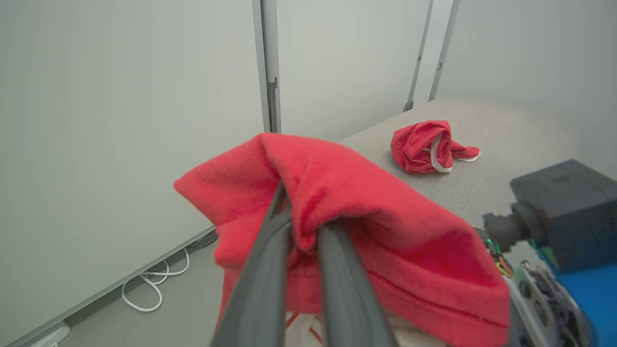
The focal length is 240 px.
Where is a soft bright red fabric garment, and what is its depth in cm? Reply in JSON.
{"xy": [425, 148], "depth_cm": 48.3}
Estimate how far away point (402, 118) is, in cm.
82.7
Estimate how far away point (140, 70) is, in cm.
48.4
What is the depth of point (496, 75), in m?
1.111
